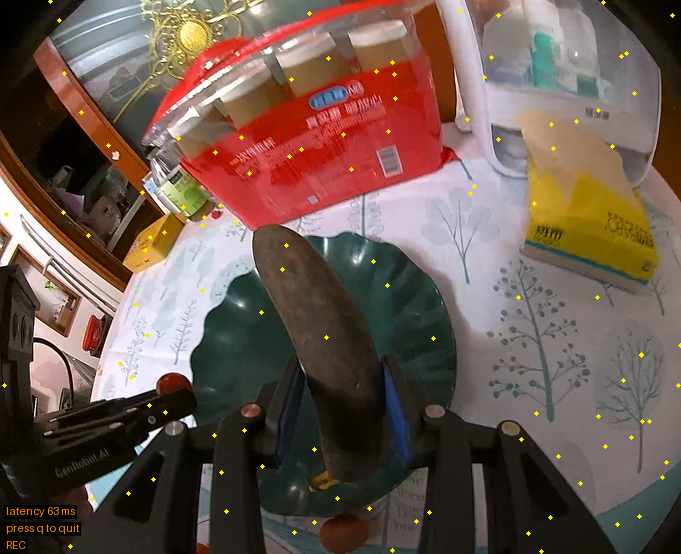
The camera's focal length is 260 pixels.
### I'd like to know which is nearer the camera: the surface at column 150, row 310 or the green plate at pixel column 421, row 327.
That would be the green plate at pixel column 421, row 327.

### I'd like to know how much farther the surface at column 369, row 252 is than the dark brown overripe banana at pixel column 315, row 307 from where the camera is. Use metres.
Roughly 0.115 metres.

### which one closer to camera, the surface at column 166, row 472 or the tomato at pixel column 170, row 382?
It's the surface at column 166, row 472.

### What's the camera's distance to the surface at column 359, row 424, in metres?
0.098 metres.

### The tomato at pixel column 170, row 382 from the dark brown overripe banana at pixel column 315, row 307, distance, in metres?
0.125 metres

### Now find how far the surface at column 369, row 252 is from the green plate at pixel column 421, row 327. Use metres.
The distance is about 0.081 metres.

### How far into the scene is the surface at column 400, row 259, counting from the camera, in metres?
I'd say 0.199 metres.

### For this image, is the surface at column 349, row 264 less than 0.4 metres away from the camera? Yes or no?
yes

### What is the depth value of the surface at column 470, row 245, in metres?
Approximately 0.208 metres.

